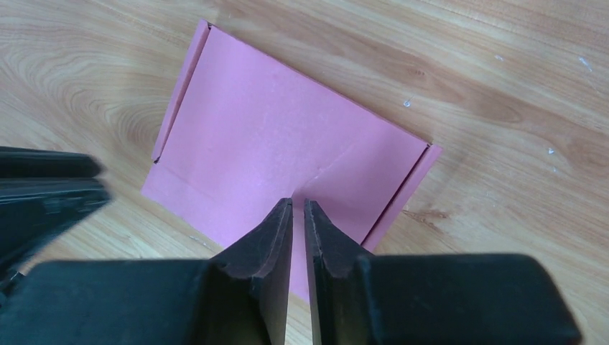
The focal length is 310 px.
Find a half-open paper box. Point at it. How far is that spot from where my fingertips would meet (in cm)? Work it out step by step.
Where the fingertips would meet: at (289, 208), depth: about 14.9 cm
Half-open paper box: at (265, 139), depth: about 15.3 cm
Forward = object depth - fingertip depth = 15.3 - 14.9 = 0.4 cm
Right of the fingertips: about -1.2 cm
Down from the fingertips: about -3.3 cm
Straight-line distance = sqrt(forward^2 + right^2 + down^2) = sqrt(0.4^2 + (-1.2)^2 + (-3.3)^2) = 3.5 cm
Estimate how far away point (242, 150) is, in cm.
15.7
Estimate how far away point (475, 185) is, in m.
0.154
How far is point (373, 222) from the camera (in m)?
0.148
